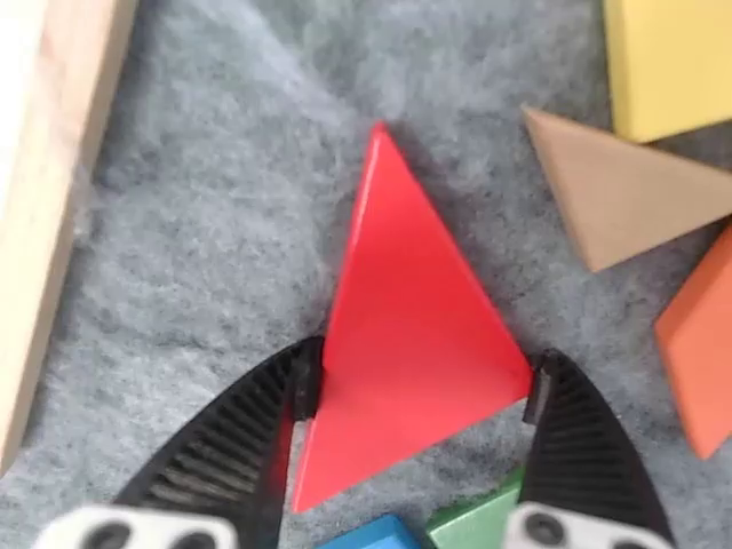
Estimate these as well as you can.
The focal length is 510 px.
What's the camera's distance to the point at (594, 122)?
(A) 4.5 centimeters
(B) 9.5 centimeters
B
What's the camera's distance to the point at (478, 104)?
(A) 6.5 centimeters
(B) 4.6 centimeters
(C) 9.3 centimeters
C
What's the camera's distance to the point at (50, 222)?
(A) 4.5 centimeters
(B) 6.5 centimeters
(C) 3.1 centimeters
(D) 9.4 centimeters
D
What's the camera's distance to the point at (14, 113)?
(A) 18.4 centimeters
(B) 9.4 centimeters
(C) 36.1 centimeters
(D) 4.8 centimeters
B
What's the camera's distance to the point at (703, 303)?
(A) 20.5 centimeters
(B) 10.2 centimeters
B
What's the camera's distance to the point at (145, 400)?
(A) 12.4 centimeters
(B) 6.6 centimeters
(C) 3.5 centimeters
A
